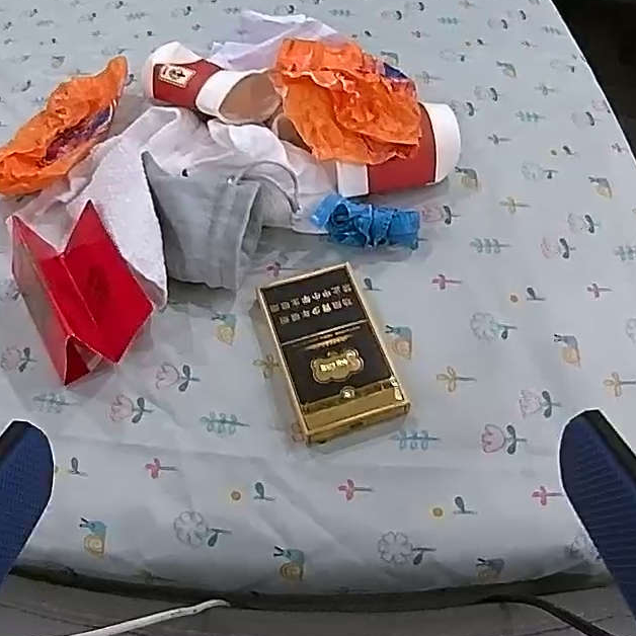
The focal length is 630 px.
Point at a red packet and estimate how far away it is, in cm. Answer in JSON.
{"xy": [98, 322], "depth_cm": 34.4}
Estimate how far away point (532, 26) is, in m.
0.530
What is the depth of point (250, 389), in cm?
32.4
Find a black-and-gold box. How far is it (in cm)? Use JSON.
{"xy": [329, 345], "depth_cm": 32.5}
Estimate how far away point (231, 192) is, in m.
0.353
